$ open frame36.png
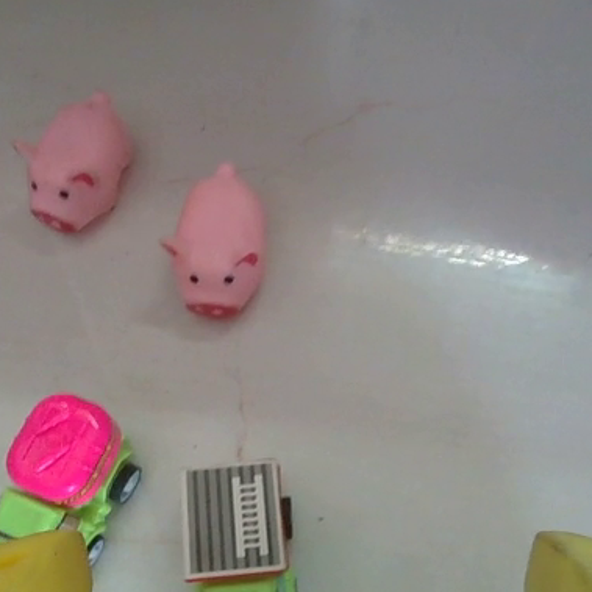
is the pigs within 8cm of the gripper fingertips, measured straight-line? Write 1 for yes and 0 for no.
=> 0
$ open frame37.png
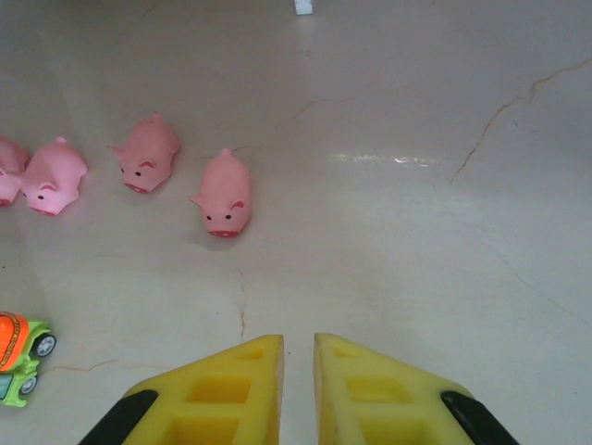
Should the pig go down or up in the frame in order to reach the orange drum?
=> Down
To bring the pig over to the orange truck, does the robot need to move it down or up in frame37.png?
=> Down
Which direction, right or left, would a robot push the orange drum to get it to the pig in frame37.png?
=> Right
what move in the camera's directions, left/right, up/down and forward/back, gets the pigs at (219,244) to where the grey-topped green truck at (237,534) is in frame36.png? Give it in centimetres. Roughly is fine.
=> Right by 1cm, then down by 8cm, then back by 4cm
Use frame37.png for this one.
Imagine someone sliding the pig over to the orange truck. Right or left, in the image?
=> Left
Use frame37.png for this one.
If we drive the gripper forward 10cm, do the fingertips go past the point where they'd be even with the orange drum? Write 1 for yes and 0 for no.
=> 1
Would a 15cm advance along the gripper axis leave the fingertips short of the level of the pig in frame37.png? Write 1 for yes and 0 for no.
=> 0
